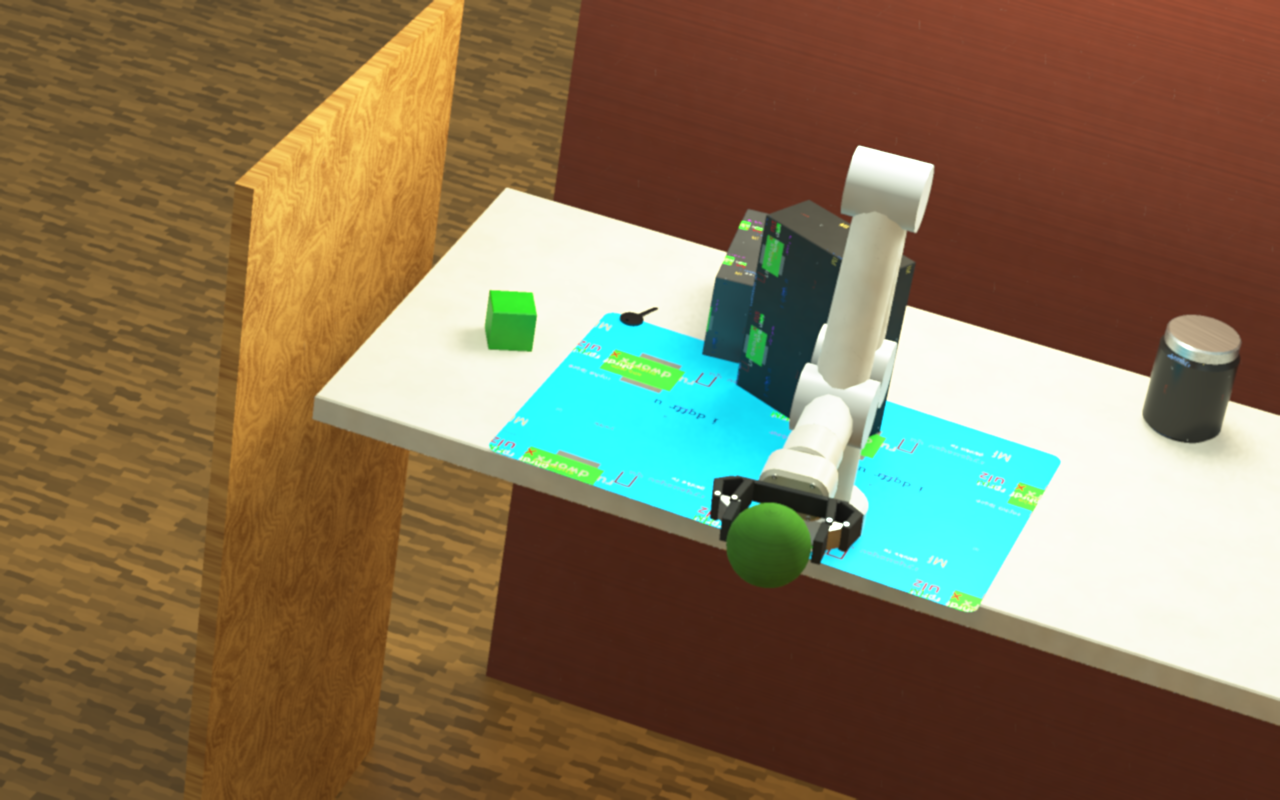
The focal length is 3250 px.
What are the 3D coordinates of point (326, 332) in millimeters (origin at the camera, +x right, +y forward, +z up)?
(-327, 3392, 70)

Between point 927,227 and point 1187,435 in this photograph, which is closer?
point 1187,435

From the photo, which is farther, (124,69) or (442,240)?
(124,69)

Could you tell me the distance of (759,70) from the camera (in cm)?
365.4

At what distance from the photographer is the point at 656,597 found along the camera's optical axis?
4040 mm

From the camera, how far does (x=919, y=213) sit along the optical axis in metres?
2.886

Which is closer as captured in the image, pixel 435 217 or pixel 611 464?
pixel 611 464

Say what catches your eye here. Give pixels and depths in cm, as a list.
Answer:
- ball (768, 545): 271.2 cm
- key (635, 317): 337.2 cm

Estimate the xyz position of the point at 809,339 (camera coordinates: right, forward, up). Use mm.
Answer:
(167, 3194, 59)

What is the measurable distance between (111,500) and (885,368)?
68.16 inches

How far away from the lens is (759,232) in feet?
11.074

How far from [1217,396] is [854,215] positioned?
577 millimetres

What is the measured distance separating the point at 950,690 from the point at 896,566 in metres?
0.935

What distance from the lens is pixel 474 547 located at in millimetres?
4432

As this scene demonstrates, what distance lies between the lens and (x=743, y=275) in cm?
329.3

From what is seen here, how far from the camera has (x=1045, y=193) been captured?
360.5 cm

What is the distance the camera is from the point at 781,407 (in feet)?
10.667

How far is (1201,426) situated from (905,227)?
1.850 ft
